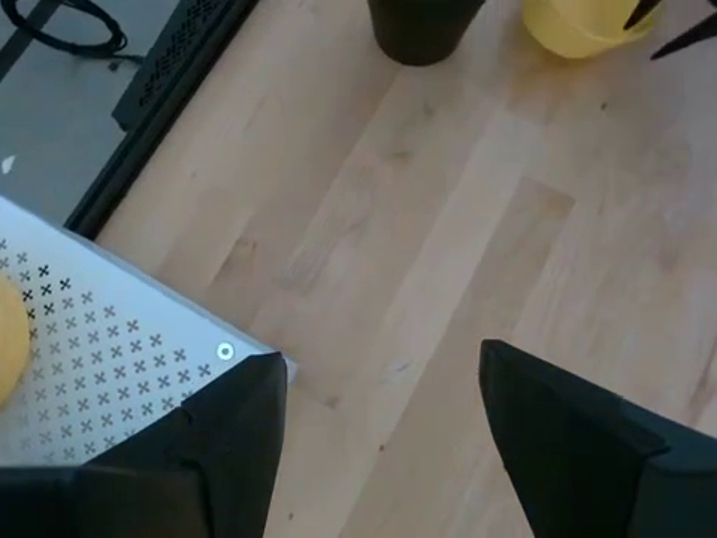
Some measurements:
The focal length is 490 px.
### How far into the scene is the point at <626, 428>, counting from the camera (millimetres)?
67

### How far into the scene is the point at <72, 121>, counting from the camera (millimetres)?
1372

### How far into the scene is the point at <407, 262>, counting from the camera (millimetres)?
405

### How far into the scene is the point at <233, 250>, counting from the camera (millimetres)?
408

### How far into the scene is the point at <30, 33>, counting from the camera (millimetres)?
1314

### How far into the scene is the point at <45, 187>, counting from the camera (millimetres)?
1327

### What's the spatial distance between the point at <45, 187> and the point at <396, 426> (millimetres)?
1373

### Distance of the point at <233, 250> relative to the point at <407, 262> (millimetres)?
147

